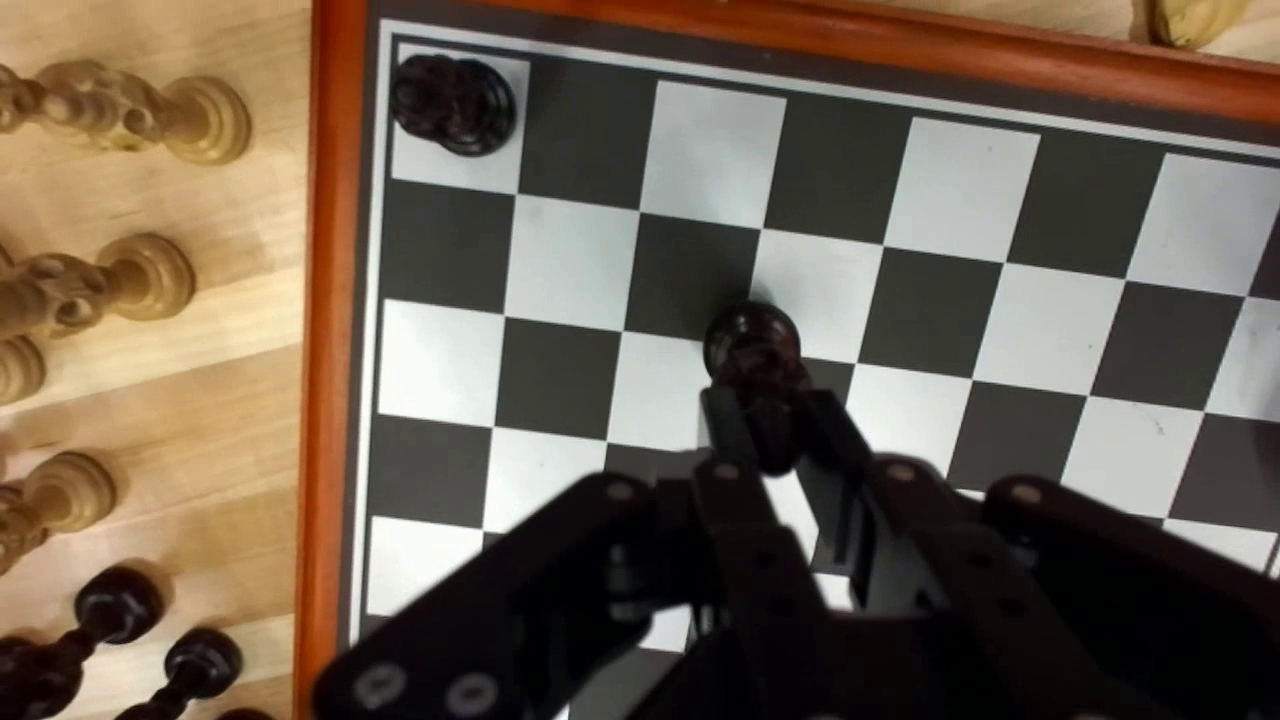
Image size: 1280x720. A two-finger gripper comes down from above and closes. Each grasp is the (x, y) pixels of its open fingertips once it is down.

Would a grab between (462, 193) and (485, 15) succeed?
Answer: Yes

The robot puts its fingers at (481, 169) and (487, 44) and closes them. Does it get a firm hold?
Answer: Yes

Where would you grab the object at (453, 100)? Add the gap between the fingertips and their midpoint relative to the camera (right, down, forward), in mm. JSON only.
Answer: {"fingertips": [[388, 98], [531, 120]], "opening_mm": 41, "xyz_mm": [-51, -71, 207]}

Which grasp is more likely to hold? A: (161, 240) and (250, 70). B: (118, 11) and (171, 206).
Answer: B

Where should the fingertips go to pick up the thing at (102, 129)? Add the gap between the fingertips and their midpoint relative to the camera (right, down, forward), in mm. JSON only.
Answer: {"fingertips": [[96, 198], [181, 23]], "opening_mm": 58, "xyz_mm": [-144, -71, 211]}

